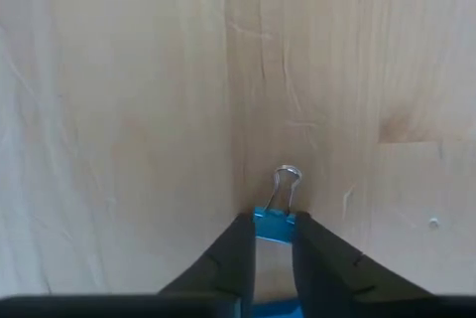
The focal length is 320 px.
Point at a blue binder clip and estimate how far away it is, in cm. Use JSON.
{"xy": [274, 222], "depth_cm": 10.4}
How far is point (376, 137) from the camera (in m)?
0.10
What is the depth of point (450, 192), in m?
0.11
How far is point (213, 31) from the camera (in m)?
0.09
